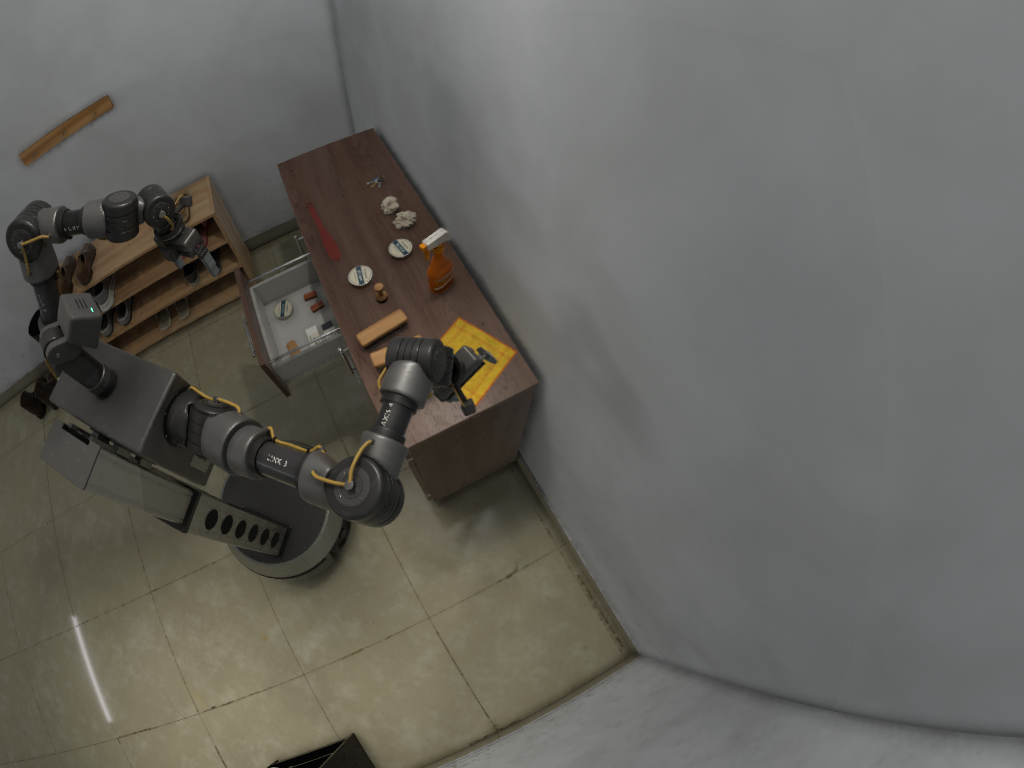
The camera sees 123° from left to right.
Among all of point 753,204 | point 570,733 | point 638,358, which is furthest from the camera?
point 570,733

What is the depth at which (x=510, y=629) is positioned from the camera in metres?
1.731

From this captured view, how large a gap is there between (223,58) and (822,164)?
2185 mm

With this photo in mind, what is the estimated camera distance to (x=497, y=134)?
86.1cm

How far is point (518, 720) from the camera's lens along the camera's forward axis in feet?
5.154

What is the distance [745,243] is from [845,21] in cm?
26.8

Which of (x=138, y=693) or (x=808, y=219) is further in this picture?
(x=138, y=693)

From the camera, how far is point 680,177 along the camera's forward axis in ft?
1.662

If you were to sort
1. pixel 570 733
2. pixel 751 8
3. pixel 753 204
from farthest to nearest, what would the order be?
pixel 570 733
pixel 753 204
pixel 751 8

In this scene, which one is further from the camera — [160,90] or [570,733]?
[160,90]

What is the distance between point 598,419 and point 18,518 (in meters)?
3.167

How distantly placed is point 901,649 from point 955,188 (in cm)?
57.0

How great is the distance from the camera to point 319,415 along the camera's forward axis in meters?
2.046

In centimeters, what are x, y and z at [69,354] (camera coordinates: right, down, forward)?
(-78.6, -5.2, 59.0)

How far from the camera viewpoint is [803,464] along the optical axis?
1.702ft

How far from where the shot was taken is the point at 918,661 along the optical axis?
38.9 centimetres

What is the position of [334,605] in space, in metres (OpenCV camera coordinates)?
(-0.723, 0.902, 1.712)

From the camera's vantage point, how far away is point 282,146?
1.985 m

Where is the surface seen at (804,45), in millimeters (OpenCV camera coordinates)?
(247, -286, 278)

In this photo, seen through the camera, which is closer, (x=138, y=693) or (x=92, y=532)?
(x=138, y=693)

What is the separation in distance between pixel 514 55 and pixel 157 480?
1.117m

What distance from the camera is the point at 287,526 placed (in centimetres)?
158.6

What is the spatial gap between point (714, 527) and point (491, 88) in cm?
91.4
